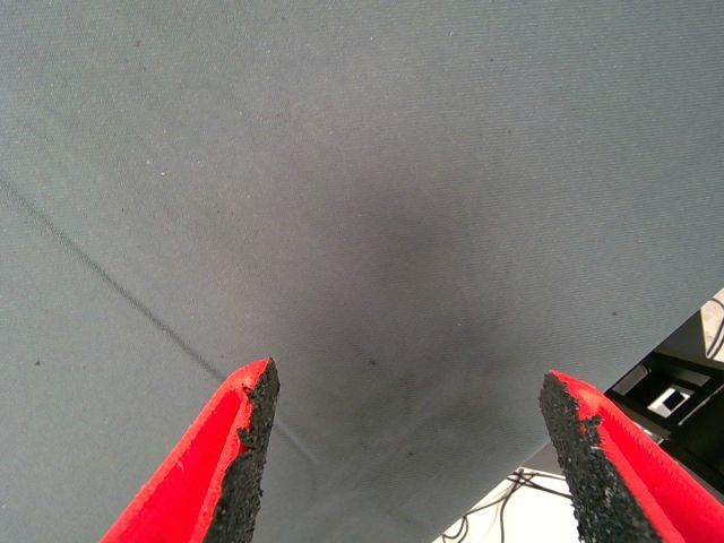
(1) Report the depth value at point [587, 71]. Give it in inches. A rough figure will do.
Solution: Approx. 7 in
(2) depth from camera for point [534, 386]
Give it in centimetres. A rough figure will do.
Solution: Approx. 19 cm
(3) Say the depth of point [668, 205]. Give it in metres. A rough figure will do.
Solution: Approx. 0.18 m
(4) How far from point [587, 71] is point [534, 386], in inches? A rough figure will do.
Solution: Approx. 5 in
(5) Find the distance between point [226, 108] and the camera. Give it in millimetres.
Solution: Approx. 157 mm
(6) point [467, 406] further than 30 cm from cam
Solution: No
